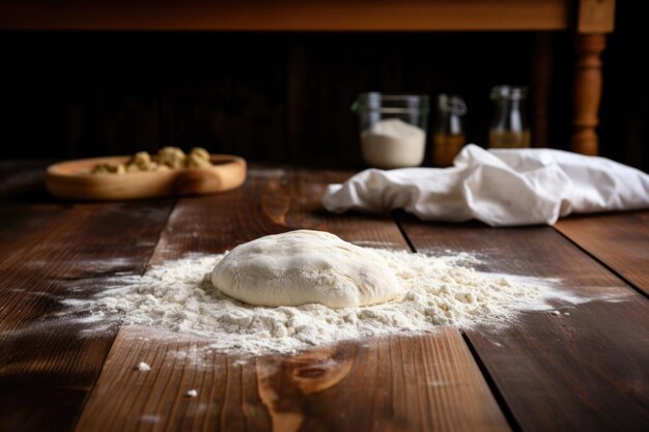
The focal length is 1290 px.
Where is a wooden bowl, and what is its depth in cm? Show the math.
Location: (143, 181)
Endpoints: (46, 181), (245, 175)
Apparent size = √((245 − 46)² + (181 − 175)²) = 199 px
Actual size ≈ 28.3 cm
Depth = focal length × actual size ÷ apparent size = 1290 × 28.3 ÷ 199 = 183.5 cm
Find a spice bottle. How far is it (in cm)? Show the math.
Location: (448, 130)
Endpoints: (444, 166), (453, 95)
Apparent size = √((453 − 444)² + (166 − 95)²) = 72 px
Actual size ≈ 11.8 cm
Depth = focal length × actual size ÷ apparent size = 1290 × 11.8 ÷ 72 = 211.4 cm
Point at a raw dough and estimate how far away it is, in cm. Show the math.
Location: (305, 271)
Endpoints: (214, 269), (394, 276)
Apparent size = √((394 − 214)² + (276 − 269)²) = 180 px
Actual size ≈ 18.0 cm
Depth = focal length × actual size ÷ apparent size = 1290 × 18.0 ÷ 180 = 129.0 cm
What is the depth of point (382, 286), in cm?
128.2
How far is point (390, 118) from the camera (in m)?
2.118
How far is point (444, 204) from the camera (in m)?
1.678
